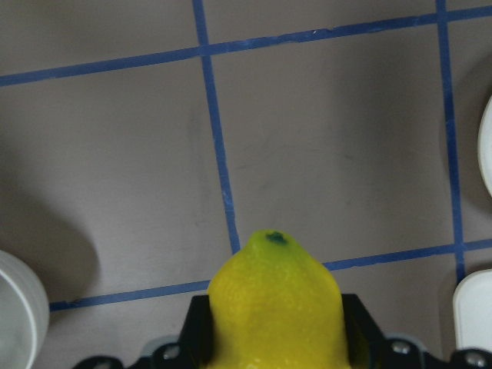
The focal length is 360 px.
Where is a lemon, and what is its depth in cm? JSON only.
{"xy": [277, 309], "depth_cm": 12.4}
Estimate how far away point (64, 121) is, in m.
0.355
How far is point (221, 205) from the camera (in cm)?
37.1
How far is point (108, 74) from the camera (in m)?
0.349
